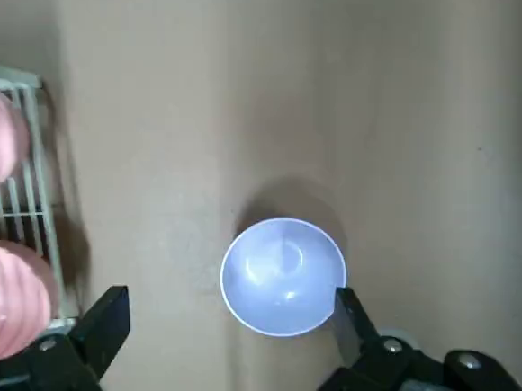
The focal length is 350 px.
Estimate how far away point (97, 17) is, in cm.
38.6
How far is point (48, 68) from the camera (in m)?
0.394
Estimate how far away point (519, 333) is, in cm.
44.1
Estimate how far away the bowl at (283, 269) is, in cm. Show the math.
Actual size: about 13.4 cm
Edges: (255, 330), (309, 223)
Size in pixels = sqrt((309 - 255)^2 + (330 - 223)^2) = 120 px
Depth = focal length * actual size / size in pixels = 350 * 13.4 / 120 = 39.1 cm
